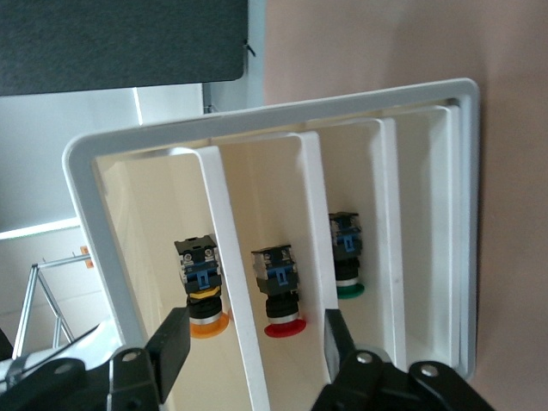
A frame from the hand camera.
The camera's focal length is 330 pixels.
Q: I want to know how far the green-capped button at pixel x=346, y=261 is from the camera. Give it in inches. Leave out the unit.
A: 12.3
Q: In this picture, how far from the camera is the red-capped button at pixel x=279, y=290 in inches? Leave out the unit.
A: 11.6
Q: What's the length of the vector from the green-capped button at pixel x=346, y=261 to the red-capped button at pixel x=279, y=290 in inches? Leave out the unit.
A: 2.8
Q: the depth at the spot at pixel x=298, y=392 in inches? Leave out the unit.
A: 12.1
